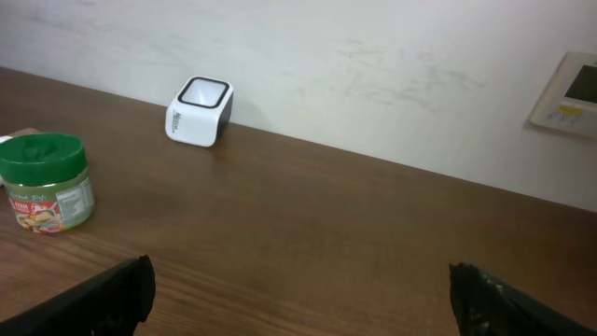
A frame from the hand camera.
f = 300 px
tool tip to the jar along axis = 17.4 cm
left or right the jar = left
